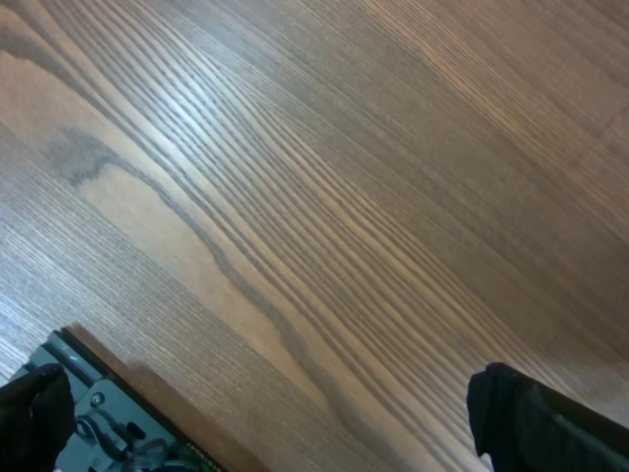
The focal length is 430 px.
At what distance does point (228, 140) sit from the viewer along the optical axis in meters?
0.343

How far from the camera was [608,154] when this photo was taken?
1.256ft

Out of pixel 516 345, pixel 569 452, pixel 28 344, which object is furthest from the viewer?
pixel 516 345

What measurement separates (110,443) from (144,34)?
1.048 ft

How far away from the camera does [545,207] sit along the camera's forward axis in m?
0.371

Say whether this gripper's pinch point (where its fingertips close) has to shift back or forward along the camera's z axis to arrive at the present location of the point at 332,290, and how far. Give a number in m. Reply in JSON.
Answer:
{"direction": "forward", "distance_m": 0.248}

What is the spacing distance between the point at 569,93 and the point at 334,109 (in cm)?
20.5

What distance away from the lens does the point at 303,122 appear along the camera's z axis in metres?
0.352

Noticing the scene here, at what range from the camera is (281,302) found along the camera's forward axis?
1.105ft

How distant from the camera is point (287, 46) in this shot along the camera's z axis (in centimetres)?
35.6

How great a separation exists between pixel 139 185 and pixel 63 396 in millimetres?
267

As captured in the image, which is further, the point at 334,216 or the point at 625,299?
the point at 625,299

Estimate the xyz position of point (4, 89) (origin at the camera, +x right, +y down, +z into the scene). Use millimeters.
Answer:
(-252, -119, 323)

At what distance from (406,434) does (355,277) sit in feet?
0.425

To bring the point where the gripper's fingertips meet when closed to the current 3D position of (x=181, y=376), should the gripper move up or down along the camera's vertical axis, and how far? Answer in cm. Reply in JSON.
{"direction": "down", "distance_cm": 7.6}

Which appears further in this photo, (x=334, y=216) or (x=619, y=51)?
(x=619, y=51)

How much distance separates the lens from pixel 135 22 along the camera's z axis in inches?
13.46

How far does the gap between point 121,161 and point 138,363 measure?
160 mm

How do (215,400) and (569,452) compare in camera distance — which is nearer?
(569,452)

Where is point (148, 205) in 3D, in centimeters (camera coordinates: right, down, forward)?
(-13.3, -2.5, 33.0)

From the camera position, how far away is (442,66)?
37.1 centimetres

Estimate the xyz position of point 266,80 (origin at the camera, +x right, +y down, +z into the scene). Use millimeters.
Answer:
(-40, -129, 351)

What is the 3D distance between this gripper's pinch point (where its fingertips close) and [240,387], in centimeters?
25.2

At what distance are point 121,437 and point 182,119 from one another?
24.4cm

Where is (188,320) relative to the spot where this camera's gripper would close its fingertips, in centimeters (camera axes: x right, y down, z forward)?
(-9.0, 3.2, 23.2)

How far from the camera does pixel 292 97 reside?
353 millimetres

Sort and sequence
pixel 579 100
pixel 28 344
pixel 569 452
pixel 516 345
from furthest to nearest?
pixel 579 100, pixel 516 345, pixel 28 344, pixel 569 452
